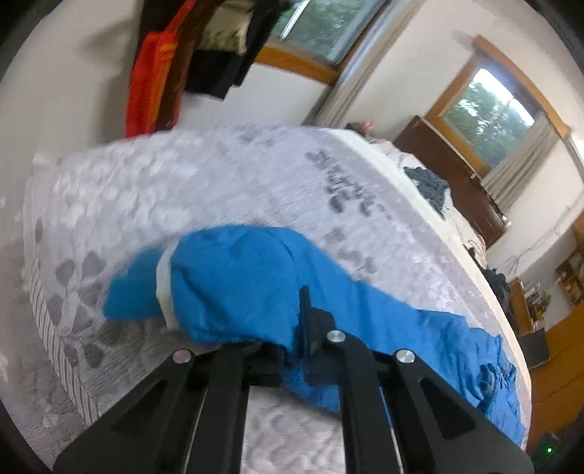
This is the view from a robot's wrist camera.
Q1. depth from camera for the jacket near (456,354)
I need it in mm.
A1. 206 mm.

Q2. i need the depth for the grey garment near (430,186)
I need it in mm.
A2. 1877 mm.

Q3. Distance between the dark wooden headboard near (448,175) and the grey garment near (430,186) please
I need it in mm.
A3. 573 mm.

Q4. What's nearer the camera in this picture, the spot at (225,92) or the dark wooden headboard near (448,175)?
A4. The spot at (225,92).

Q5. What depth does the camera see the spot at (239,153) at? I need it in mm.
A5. 297 mm.

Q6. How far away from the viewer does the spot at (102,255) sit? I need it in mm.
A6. 131 mm.

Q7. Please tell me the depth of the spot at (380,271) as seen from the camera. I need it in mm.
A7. 291 mm.

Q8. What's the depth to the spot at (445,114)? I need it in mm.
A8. 1942 mm.

